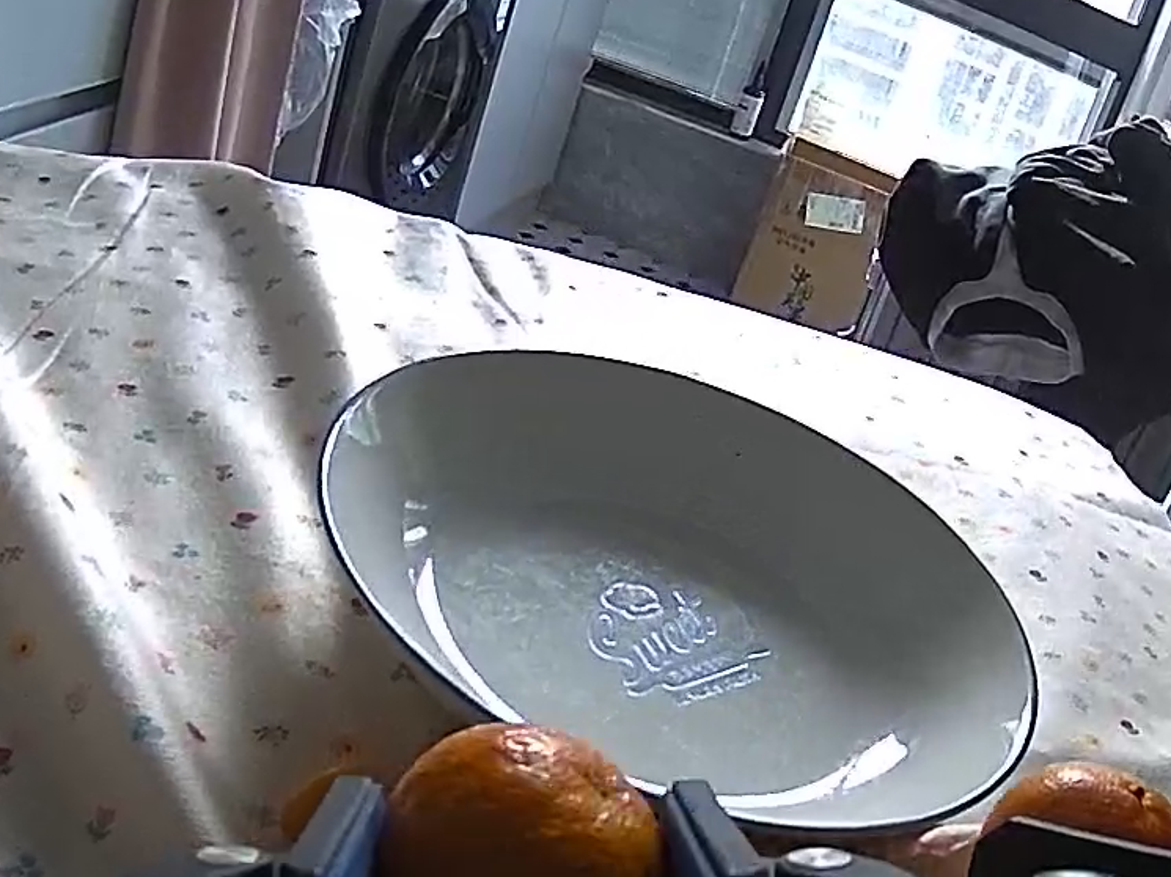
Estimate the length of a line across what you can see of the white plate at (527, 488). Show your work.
Actual span ≈ 20.1 cm
Edges: (336, 422), (1027, 750)
Span in the image = √((1027 − 336)² + (750 − 422)²) = 765 px
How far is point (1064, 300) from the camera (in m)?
1.167
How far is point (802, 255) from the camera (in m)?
2.431
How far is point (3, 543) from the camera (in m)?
0.274
